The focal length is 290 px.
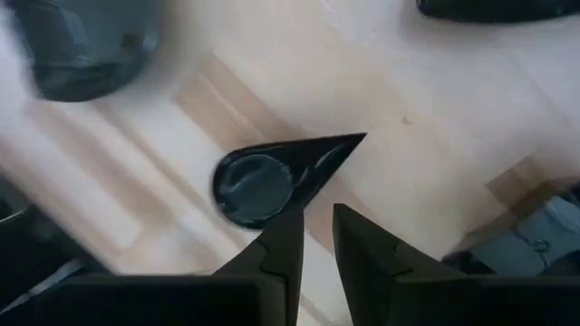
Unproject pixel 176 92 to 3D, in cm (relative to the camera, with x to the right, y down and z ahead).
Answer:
(-6.7, -4.2, 17.1)

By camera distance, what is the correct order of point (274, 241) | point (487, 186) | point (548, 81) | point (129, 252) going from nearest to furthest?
point (274, 241) → point (548, 81) → point (487, 186) → point (129, 252)

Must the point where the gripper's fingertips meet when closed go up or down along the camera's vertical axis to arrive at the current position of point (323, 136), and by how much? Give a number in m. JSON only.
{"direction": "up", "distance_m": 0.033}

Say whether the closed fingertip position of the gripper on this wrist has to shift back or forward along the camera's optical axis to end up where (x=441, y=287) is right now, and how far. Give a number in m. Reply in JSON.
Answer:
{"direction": "back", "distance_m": 0.066}

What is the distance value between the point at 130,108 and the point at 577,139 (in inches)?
9.29

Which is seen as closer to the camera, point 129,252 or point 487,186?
point 487,186

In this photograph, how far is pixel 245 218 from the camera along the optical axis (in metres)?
0.16

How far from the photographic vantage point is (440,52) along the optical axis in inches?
5.14

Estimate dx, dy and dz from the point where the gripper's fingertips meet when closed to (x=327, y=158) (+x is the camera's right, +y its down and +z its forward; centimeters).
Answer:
(0.8, -2.1, 3.7)

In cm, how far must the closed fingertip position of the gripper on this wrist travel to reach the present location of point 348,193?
6.1

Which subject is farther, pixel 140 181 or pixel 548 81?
pixel 140 181

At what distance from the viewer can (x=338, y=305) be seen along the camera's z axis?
19.6cm

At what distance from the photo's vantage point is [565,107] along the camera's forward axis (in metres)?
0.13

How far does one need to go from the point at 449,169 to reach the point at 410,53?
0.199 feet

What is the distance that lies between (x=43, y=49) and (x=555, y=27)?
23.4 cm

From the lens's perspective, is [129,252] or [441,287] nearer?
[441,287]

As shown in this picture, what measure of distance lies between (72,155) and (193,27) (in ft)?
0.45

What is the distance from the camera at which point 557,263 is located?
123 mm

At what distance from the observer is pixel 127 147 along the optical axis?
19.4cm

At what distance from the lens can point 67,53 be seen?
0.483ft

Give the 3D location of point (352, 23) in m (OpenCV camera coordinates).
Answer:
(0.029, -0.065, 0.135)

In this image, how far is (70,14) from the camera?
0.14 meters

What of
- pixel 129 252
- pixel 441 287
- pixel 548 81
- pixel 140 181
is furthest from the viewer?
pixel 129 252

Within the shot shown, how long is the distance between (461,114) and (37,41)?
0.21m

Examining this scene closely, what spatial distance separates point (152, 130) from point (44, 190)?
0.407 feet

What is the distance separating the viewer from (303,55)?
5.73 inches

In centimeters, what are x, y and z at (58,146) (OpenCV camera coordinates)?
(-16.8, -1.3, 21.0)
